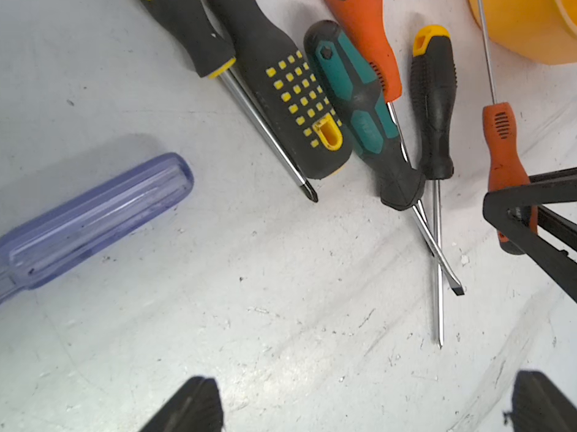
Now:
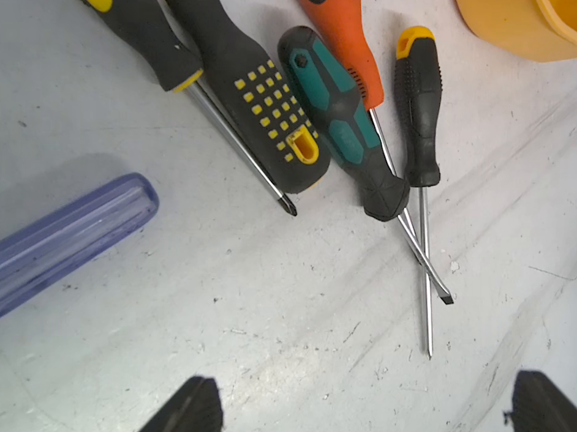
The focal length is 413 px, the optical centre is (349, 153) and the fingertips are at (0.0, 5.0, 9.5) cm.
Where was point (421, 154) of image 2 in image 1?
[435, 147]
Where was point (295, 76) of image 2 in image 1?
[321, 67]
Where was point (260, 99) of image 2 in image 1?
[289, 87]
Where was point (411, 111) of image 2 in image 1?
[427, 106]
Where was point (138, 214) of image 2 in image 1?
[175, 191]
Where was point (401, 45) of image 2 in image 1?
[418, 42]
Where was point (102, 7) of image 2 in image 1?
out of view
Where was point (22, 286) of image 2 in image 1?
[68, 253]
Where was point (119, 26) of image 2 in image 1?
[161, 14]
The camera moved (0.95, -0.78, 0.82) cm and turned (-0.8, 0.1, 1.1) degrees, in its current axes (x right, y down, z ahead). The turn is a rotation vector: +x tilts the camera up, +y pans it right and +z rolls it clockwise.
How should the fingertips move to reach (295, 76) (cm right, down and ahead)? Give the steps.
Match in image 1: (321, 67)
Lens distortion: small
Without the rotation = (321, 67) rotated by (0.8, -0.1, -1.1) degrees = (318, 62)
Shift in x = 318 - 295 = 23 px
Pixels from centre = 318 - 349 = -31 px
Depth = (focal length * move right - pixels from centre * move ahead) / shift = (413 * 0.95 - (-31) * 0.82) / 23 = (392.35 - (-25.42)) / 23 = 417.77 / 23 = 18.2 cm
Right of the camera ~ -2.4 cm
Down from the camera ~ -3.2 cm
From the fingertips = (right, down, depth) - fingertips = (-2.4, -3.2, 18.2) - (0.0, 5.0, 9.5) = (-2.4, -8.2, 8.7) cm
Is that point where the fingertips would close? no
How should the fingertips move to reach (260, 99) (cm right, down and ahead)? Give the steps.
Match in image 1: (289, 87)
Lens distortion: small
Without the rotation = (289, 87) rotated by (0.8, -0.1, -1.1) degrees = (287, 82)
Shift in x = 287 - 260 = 27 px
Pixels from centre = 287 - 349 = -62 px
Depth = (focal length * move right - pixels from centre * move ahead) / shift = (413 * 0.95 - (-62) * 0.82) / 27 = (392.35 - (-50.84)) / 27 = 443.19 / 27 = 16.4 cm
Right of the camera = (x - centre x) * depth / focal length = (260 - 349) * 16.4 / 413 = -3.5 cm
Down from the camera = (y - centre y) * depth / focal length = (99 - 153) * 16.4 / 413 = -2.1 cm
From the fingertips = (right, down, depth) - fingertips = (-3.5, -2.1, 16.4) - (0.0, 5.0, 9.5) = (-3.5, -7.1, 6.9) cm
Is that point where the fingertips would close? no
